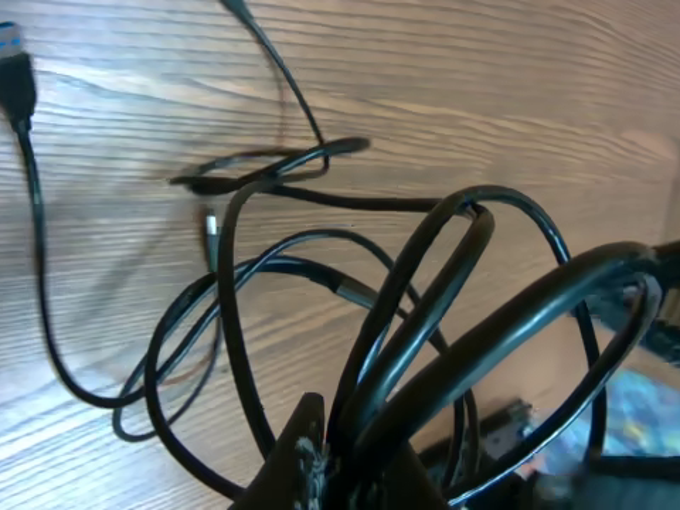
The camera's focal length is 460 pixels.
what is distance of the blue USB plug seen at (9, 71) to the camera
(in inches) Roughly is fine.
Answer: 9
What's the camera depth reading for the surface at (3, 391), in inches? Roughly is fine.
Answer: 10
Give me the range from the camera to the surface at (166, 135). (in inches) Roughly is fine.
Answer: 11
How far away from the viewer does the surface at (40, 201) sit, in inches? Roughly is fine.
Answer: 10
